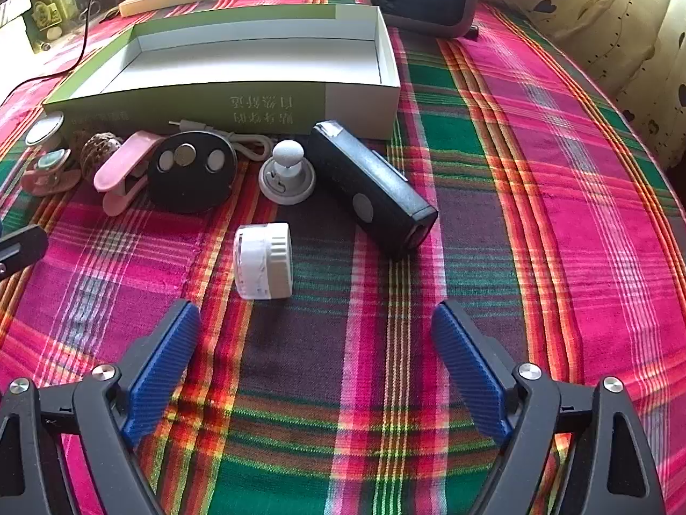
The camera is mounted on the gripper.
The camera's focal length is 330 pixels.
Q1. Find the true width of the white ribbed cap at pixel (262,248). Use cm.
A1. Probably around 2.0 cm.

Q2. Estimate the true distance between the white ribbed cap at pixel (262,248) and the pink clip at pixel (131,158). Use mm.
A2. Around 92 mm.

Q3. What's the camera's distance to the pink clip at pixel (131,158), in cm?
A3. About 14.7 cm.

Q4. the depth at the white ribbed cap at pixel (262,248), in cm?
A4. Depth: 10.9 cm.

